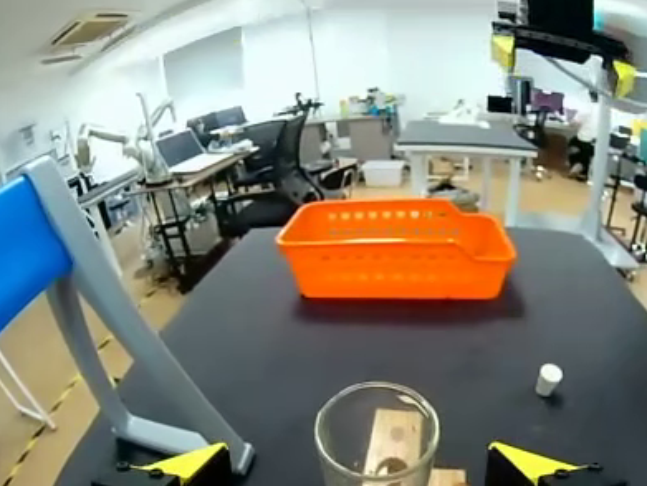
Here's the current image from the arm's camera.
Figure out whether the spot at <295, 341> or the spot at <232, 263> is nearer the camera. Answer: the spot at <295, 341>
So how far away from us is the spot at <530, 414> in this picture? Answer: 0.245 m
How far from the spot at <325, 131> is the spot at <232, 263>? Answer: 3.651 m
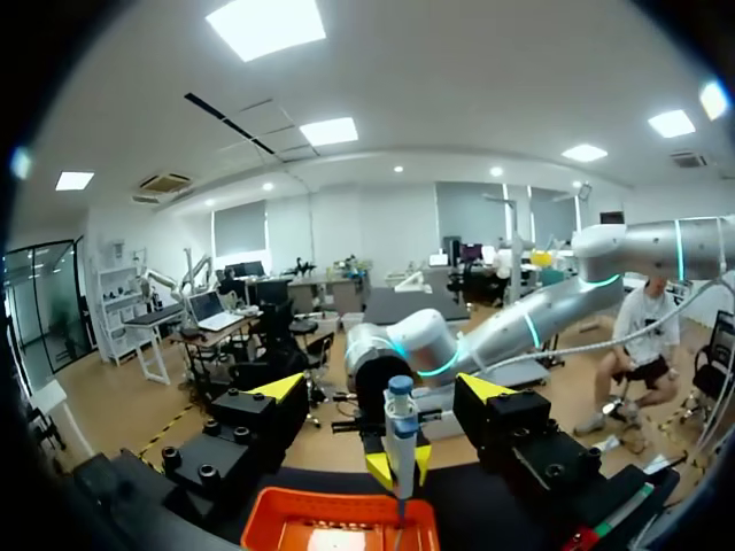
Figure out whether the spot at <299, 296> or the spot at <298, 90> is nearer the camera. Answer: the spot at <298, 90>
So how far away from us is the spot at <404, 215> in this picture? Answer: 4.809 m
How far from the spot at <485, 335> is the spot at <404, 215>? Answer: 4.663 m
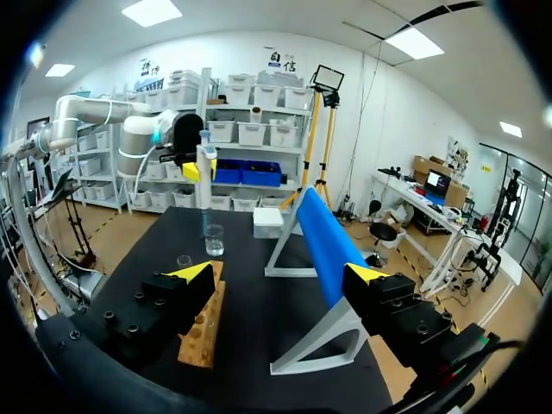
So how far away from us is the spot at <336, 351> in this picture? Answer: 0.269 m
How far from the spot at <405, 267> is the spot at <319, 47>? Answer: 3.046 m
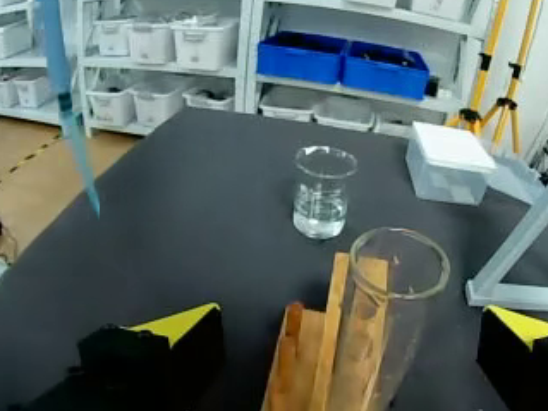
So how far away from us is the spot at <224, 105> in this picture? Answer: 1.922 m
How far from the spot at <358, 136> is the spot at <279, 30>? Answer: 1.794 m
